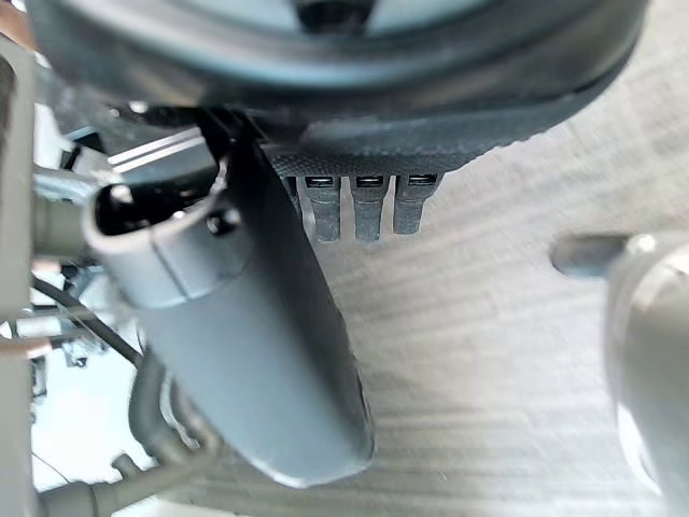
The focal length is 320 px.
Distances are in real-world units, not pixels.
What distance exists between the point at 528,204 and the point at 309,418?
632mm

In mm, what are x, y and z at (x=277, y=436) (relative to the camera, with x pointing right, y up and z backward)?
(-15, -37, -69)

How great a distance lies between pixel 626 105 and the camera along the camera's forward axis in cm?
52.0

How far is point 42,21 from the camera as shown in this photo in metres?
0.042

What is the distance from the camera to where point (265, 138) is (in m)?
0.064

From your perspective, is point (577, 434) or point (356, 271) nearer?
point (577, 434)

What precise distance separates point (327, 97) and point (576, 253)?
2.062 ft

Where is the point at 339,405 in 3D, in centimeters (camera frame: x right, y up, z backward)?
(-0.2, -3.3, -7.4)

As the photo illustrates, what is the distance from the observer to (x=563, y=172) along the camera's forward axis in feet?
1.842

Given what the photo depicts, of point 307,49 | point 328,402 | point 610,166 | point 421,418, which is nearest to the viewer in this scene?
point 307,49

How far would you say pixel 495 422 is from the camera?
2.005ft

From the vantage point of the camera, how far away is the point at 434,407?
2.217 feet

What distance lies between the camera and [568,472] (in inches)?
21.48

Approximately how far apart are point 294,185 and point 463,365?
0.609 meters

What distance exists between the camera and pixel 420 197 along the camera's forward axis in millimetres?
135

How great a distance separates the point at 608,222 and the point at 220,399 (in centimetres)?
65.0

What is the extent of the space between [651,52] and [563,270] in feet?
1.231

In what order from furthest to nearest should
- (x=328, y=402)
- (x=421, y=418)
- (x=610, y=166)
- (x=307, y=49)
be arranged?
(x=421, y=418)
(x=610, y=166)
(x=328, y=402)
(x=307, y=49)

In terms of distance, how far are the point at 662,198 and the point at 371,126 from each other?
2.128 ft

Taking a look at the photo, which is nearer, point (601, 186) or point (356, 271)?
point (601, 186)

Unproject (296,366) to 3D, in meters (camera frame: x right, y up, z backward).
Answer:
(-0.010, -0.021, -0.064)

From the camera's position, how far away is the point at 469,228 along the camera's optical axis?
0.644m

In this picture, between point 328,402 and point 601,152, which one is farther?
point 601,152
